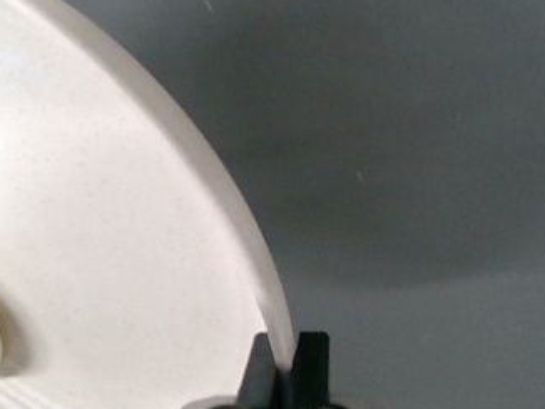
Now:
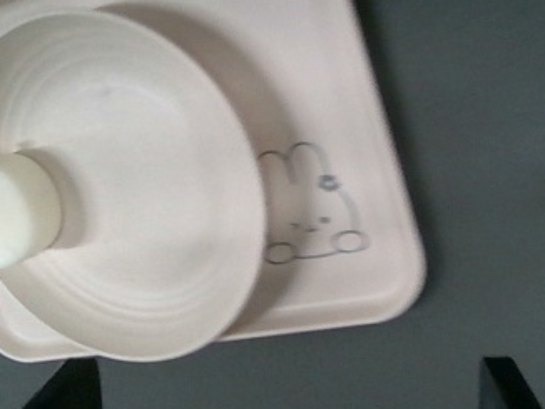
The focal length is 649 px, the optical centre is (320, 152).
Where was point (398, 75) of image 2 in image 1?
out of view
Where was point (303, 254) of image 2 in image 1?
out of view
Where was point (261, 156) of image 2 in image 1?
out of view
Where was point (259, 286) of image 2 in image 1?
out of view
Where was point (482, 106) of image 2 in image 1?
out of view
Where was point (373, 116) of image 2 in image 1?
out of view
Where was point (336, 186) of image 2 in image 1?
out of view
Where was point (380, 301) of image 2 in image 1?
out of view
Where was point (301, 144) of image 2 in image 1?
out of view
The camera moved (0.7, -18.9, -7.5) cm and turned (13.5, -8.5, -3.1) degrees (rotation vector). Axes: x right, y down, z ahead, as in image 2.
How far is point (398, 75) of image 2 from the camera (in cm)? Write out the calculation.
Same point in image 1: out of view, so can't triangulate
Estimated depth ≈ 30.5 cm
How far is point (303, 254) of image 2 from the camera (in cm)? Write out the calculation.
Same point in image 1: out of view, so can't triangulate
Estimated depth ≈ 34.2 cm
